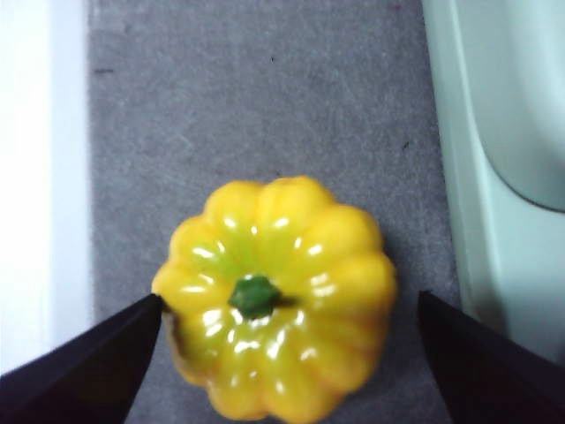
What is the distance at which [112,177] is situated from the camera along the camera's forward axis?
0.177 meters

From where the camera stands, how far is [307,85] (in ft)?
0.597

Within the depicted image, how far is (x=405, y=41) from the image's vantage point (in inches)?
7.24

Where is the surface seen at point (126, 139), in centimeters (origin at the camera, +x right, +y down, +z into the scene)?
(-7.3, -3.2, 17.9)

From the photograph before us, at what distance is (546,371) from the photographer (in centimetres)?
7.7

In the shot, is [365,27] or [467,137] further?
[365,27]

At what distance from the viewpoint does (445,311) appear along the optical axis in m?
0.106

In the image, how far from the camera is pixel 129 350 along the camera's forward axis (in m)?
0.102

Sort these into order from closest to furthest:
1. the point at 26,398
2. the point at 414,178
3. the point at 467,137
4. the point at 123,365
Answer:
the point at 26,398 → the point at 123,365 → the point at 467,137 → the point at 414,178

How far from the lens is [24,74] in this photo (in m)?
0.183

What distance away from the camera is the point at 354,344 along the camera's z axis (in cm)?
10.1

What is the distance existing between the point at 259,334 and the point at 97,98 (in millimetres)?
139

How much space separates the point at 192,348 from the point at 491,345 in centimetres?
7.4

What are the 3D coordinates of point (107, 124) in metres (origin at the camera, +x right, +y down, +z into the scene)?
(-0.082, -0.039, 0.180)

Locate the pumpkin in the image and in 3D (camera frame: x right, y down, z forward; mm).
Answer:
(276,296), at (-3, 22, 102)

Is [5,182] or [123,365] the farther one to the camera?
[5,182]

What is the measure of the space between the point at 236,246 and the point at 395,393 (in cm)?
10.4

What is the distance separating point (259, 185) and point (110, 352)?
60 mm
